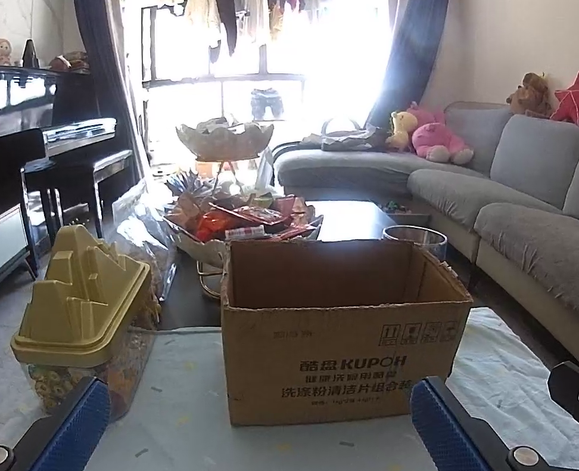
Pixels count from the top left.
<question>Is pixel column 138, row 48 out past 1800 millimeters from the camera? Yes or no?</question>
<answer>yes</answer>
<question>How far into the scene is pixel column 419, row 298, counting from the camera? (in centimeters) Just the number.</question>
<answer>42.7</answer>
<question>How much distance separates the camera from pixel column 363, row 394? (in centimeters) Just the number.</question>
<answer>33.6</answer>
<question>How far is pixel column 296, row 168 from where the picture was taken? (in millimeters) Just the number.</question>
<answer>2030</answer>
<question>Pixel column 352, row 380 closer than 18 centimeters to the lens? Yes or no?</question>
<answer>no</answer>
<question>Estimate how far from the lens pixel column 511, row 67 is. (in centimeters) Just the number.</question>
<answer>204.3</answer>
